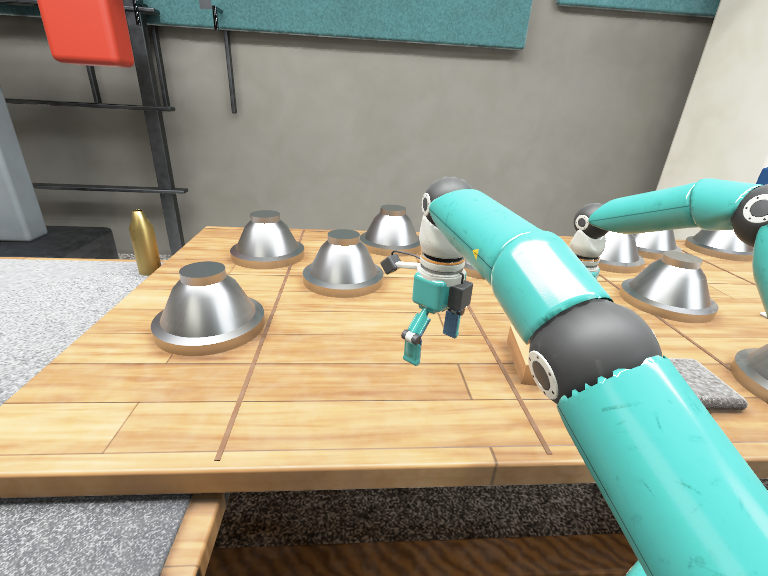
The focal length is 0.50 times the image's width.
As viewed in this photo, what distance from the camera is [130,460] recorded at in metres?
0.682

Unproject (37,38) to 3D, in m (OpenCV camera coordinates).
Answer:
(-2.467, -1.776, 2.832)

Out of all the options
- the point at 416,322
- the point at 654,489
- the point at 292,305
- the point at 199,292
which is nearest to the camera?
the point at 654,489

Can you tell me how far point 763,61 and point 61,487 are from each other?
12.768ft

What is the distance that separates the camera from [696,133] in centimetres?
299.4

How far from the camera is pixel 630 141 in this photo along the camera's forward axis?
3426 millimetres

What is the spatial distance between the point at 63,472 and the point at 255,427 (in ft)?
0.998

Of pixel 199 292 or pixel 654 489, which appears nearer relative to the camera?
pixel 654 489

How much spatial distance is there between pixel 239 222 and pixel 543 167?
2705 millimetres

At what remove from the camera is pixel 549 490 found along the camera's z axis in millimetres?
1571

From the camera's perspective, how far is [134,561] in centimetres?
60.3

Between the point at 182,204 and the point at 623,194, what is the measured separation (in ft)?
12.840

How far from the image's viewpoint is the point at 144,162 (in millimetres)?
3233

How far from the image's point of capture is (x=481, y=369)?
0.967 metres

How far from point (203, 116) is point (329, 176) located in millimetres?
1064

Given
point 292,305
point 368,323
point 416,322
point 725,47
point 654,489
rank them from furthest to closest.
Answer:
point 725,47
point 292,305
point 368,323
point 416,322
point 654,489

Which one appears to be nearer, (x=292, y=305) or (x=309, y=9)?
(x=292, y=305)

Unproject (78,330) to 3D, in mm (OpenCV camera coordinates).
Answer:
(-887, 123, 1156)

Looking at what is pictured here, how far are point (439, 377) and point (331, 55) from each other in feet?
9.513

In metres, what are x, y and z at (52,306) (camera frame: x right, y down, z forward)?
(-1.059, 0.059, 1.271)

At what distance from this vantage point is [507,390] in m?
0.901

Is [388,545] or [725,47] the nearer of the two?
[388,545]

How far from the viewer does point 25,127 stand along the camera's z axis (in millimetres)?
3067
